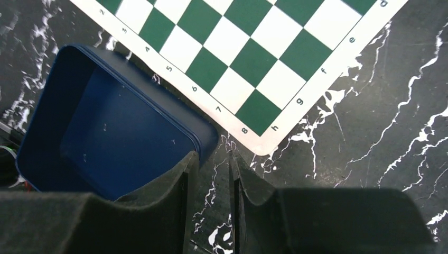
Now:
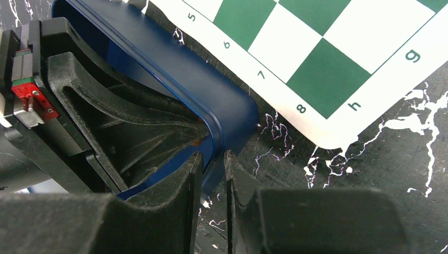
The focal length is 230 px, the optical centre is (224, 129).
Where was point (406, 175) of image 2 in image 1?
[304, 167]
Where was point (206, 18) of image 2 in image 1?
[180, 70]
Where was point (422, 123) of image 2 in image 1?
[308, 136]
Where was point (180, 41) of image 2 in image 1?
[158, 82]
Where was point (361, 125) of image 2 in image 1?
[278, 139]
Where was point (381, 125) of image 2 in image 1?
[289, 139]
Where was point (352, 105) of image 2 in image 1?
[273, 127]
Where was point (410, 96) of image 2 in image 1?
[301, 122]
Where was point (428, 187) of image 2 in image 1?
[314, 172]
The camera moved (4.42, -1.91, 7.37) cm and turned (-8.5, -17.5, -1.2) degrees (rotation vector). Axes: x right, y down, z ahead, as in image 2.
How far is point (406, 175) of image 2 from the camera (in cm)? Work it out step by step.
In image 1: (304, 167)
Lens distortion: small
Corrected for the turn = (304, 167) rotated by (8.5, 17.5, 1.2) degrees = (393, 139)
Parallax in y = 139 − 175 = -36 px
Pixels from centre = 139 − 129 = 10 px
Depth = (focal length × move down − pixels from centre × move ahead) / parallax = (230 × (-1.91) − 10 × 7.37) / (-36) = (-439.3 − 73.7) / (-36) = -513 / (-36) = 14.2 cm
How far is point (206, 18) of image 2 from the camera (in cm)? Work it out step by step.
In image 1: (180, 70)
Lens distortion: small
Corrected for the turn = (180, 70) rotated by (8.5, 17.5, 1.2) degrees = (252, 32)
Parallax in x = 252 − 206 = 46 px
Pixels from centre = 252 − 224 = 28 px
Depth = (focal length × move right − pixels from centre × move ahead) / parallax = (230 × 4.42 − 28 × 7.37) / 46 = (1016.6 − 206.36) / 46 = 810.24 / 46 = 17.6 cm
